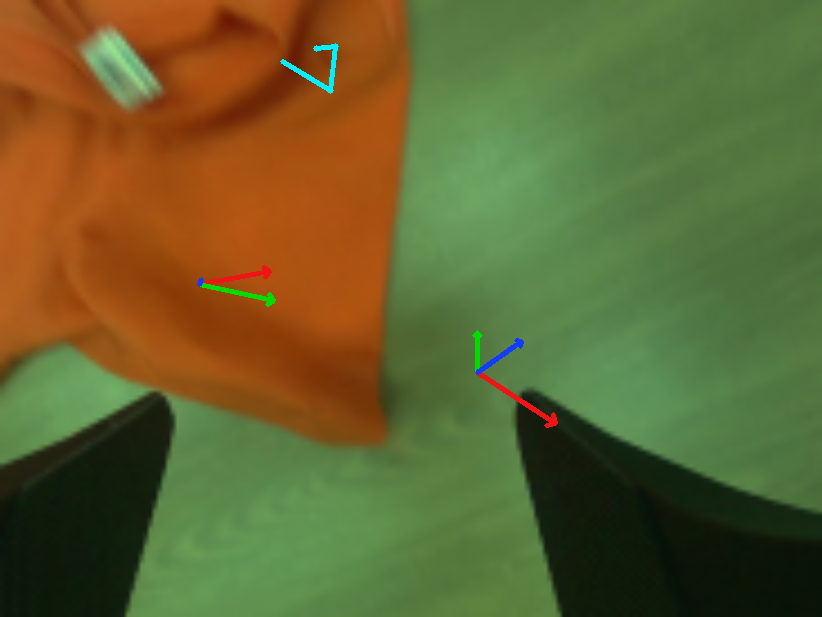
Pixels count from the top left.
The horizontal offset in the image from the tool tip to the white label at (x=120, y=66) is 3 in to the left.
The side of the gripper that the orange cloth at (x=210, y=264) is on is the left.
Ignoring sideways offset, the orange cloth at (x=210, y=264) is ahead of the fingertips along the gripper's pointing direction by 4 in.
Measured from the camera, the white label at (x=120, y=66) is 9 in away.
